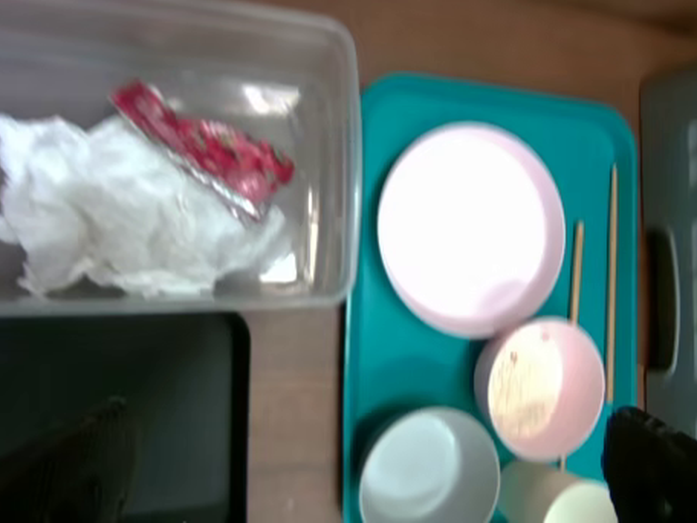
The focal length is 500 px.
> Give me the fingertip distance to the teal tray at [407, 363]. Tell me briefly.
34.8 cm from the fingertips.
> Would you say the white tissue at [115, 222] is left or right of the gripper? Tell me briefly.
Left, judging by the image.
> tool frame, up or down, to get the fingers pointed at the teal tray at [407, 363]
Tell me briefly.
Move the gripper down.
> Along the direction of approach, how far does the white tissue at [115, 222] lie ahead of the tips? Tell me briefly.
24.3 cm.
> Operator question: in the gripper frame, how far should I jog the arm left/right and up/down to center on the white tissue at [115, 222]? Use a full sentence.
It's 17.7 cm to the left and 6.1 cm down in the gripper's frame.
